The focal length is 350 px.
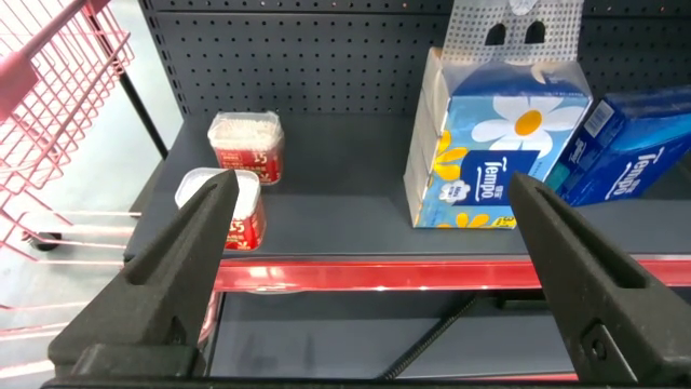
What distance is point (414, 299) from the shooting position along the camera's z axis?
81.6cm

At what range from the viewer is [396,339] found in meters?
0.754

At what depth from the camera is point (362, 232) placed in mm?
459

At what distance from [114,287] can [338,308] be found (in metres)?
0.757

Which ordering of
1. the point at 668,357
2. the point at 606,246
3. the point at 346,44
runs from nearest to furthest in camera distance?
the point at 668,357 < the point at 606,246 < the point at 346,44

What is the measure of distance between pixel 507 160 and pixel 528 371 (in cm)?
56.7

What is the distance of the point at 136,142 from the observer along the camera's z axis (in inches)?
51.16

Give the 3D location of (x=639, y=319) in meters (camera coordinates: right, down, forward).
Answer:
(0.057, 0.024, 0.070)

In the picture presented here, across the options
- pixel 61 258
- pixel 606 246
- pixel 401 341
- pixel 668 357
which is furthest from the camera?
pixel 61 258

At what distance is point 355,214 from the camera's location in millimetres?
480

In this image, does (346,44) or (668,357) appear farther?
(346,44)

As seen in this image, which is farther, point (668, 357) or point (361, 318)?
point (361, 318)

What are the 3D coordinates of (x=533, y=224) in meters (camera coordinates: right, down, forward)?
(0.058, 0.009, 0.112)

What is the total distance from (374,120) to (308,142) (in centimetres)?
12.7

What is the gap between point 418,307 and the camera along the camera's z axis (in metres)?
0.803

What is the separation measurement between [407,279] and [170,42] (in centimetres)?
48.9

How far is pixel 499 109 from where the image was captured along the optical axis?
1.088 feet

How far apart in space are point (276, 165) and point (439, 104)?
242 millimetres

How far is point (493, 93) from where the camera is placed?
322mm

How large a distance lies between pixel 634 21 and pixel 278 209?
0.579 m

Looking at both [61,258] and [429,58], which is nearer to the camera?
[429,58]

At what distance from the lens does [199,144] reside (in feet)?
1.882

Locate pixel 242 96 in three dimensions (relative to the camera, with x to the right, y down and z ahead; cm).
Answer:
(-18.1, -16.8, 60.8)
